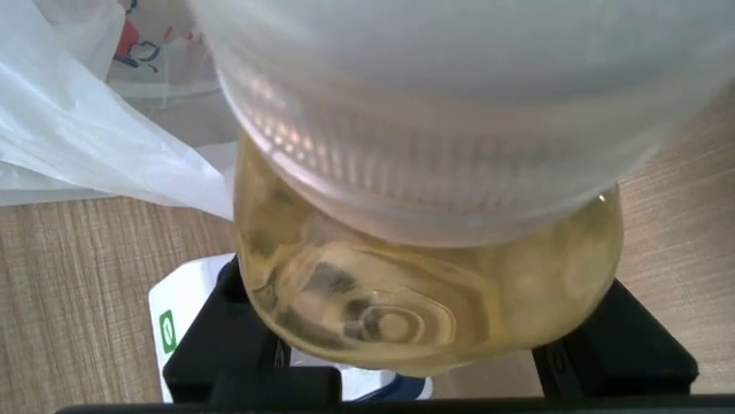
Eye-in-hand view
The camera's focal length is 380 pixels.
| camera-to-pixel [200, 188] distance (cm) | 15.9 |
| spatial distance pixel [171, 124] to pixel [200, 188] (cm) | 9.3 |
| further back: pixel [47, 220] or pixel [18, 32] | pixel [47, 220] |
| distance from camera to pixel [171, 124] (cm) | 22.7 |
